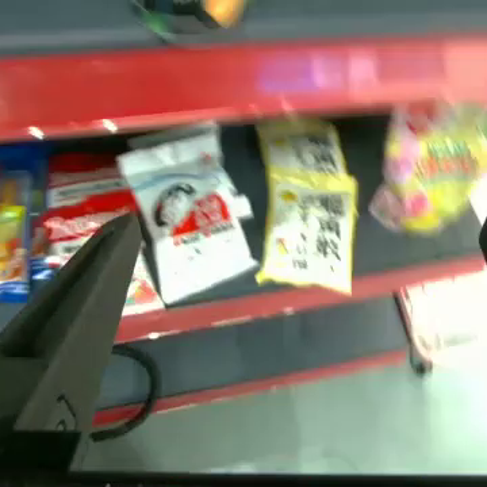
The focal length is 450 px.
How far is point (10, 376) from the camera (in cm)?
7.3
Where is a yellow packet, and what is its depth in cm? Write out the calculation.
Position in the image: (313, 196)
Edges: (266, 224), (354, 235)
Apparent size = √((354 - 266)² + (235 - 224)²) = 89 px
Physical size ≈ 12.8 cm
Distance = focal length · physical size / apparent size = 450 · 12.8 / 89 = 64.7 cm
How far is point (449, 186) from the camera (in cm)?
63.0
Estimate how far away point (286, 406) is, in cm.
99.2
